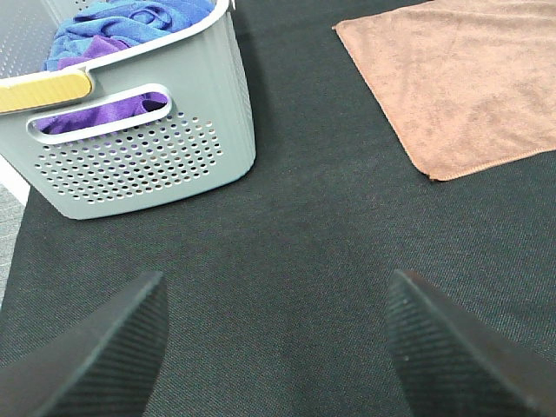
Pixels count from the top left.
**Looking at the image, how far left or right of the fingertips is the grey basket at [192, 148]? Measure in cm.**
About 7.5cm to the left, I think.

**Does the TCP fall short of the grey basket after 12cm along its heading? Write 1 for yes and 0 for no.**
1

